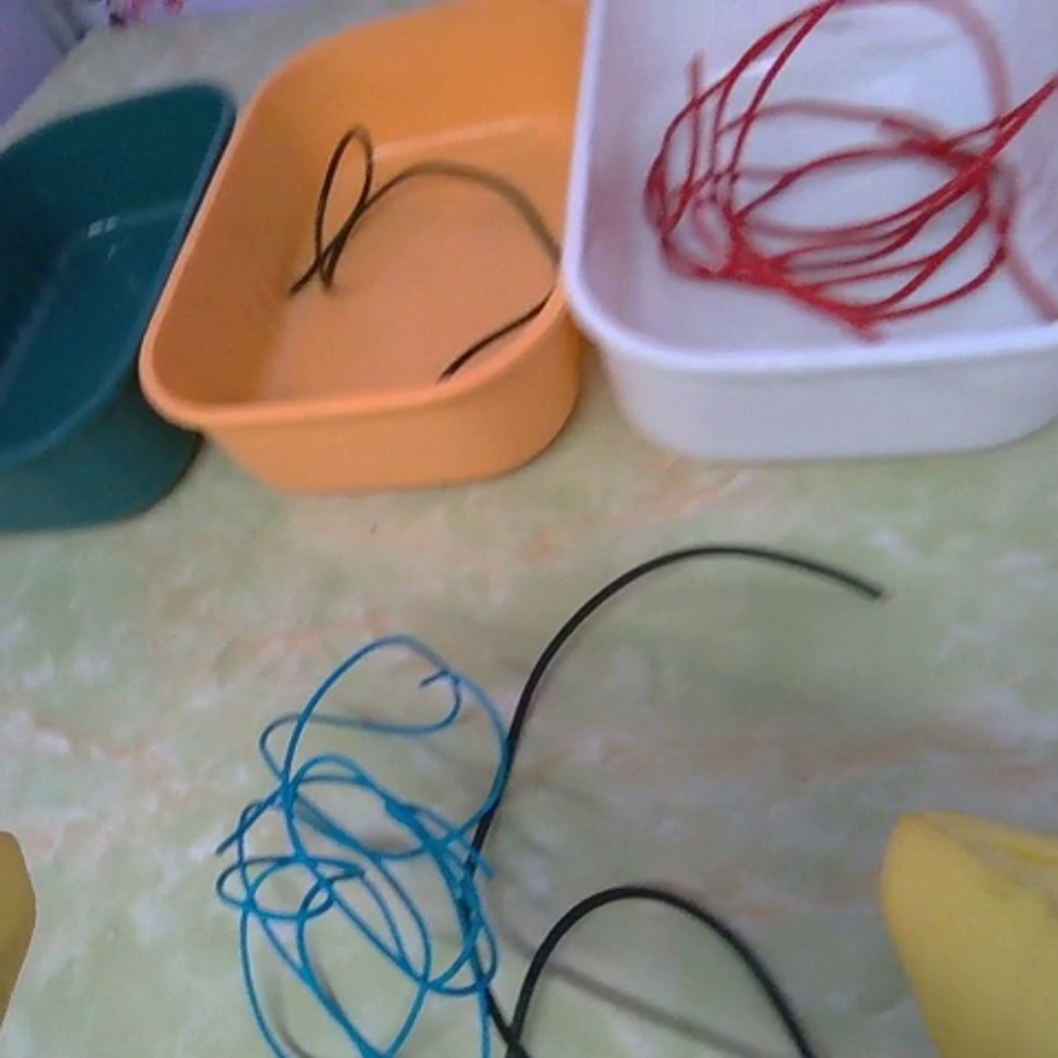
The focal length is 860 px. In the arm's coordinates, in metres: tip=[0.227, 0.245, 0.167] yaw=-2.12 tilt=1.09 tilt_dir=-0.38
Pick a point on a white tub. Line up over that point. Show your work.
White tub: at (829, 397)
Where the gripper would land: (651, 1024)
Error right in the picture: about 0.079 m
Error up in the picture: about 0.142 m
Picture right, in the arm's axes = (cos(yaw), sin(yaw)) = (cos(-2.12), sin(-2.12)) = (-0.522, -0.853)
Picture up, in the arm's axes = (-sin(yaw), cos(yaw)) = (0.853, -0.522)
Move = error right * picture right + error up * picture up = 0.079 * (-0.522, -0.853) + 0.142 * (0.853, -0.522) = (0.080, -0.142) m
Goal = tip + move = (0.227, 0.245) + (0.080, -0.142) = (0.307, 0.103) m
Distance to move = sqrt(0.080^2 + (-0.142)^2) = 0.163 m
Lined up already (within 0.02 m)? 0.163 >= 0.02, so no
